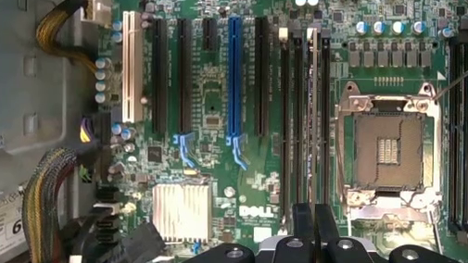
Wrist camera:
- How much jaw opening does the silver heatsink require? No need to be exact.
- 0.05 metres
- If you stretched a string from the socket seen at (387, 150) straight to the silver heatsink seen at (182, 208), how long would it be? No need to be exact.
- 0.16 metres
